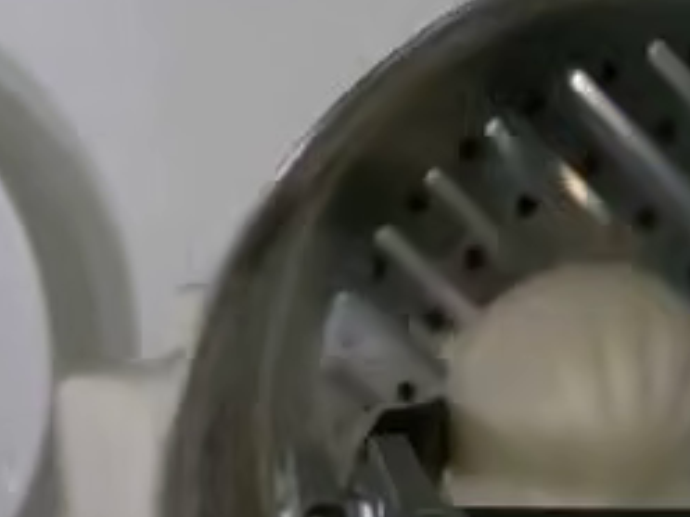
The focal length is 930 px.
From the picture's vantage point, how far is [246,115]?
436 millimetres

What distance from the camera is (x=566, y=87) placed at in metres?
0.261

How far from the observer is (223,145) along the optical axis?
440mm

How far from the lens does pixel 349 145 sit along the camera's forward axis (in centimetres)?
22.5

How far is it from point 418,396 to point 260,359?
0.051m

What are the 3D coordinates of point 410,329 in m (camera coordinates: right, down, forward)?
(0.020, 0.021, 0.283)

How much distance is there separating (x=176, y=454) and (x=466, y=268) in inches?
3.85

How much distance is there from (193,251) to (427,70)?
264mm

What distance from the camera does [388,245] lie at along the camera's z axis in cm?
27.8

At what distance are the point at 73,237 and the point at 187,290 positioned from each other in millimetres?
56

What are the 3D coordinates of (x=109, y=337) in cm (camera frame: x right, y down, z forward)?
(-10.6, 3.6, 46.6)

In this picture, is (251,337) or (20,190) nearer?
(251,337)

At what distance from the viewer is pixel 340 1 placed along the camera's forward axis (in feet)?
1.380

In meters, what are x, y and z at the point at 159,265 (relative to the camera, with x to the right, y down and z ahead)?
(-0.082, 0.002, 0.456)

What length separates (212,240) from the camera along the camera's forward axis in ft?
1.476

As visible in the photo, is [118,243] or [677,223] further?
[118,243]

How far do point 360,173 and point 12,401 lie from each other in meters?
0.248

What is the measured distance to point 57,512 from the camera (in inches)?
19.15

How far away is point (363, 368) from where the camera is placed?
0.288m

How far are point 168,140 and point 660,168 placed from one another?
25.1cm
